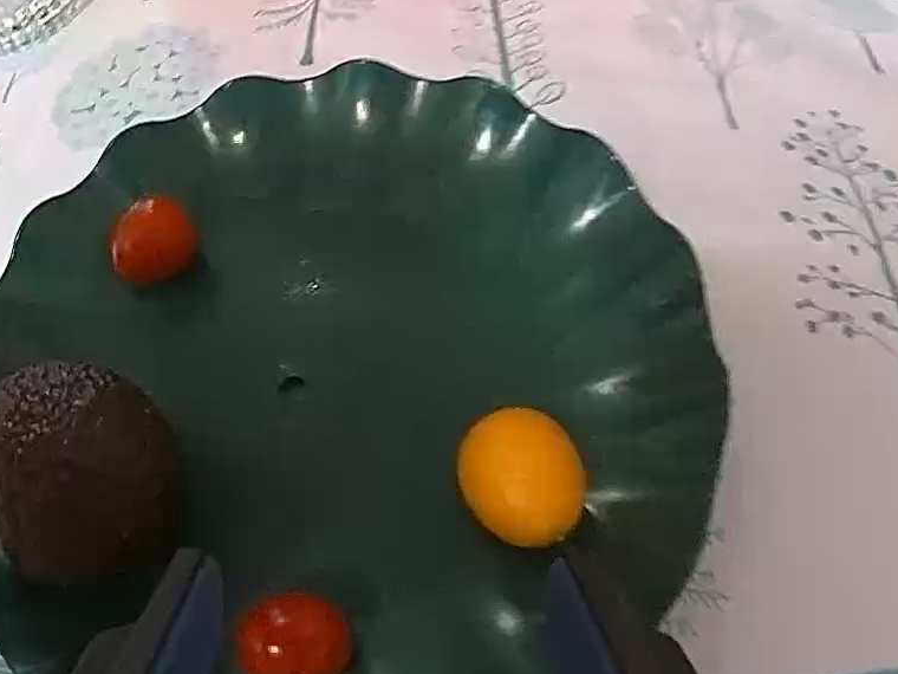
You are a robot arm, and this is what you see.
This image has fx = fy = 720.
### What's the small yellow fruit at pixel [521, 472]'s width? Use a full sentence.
The span of the small yellow fruit at pixel [521, 472] from edge to edge is 3.3 cm.

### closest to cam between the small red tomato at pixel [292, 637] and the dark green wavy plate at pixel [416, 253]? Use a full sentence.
Comparing how far the small red tomato at pixel [292, 637] and the dark green wavy plate at pixel [416, 253] are from the camera, the nearer is the small red tomato.

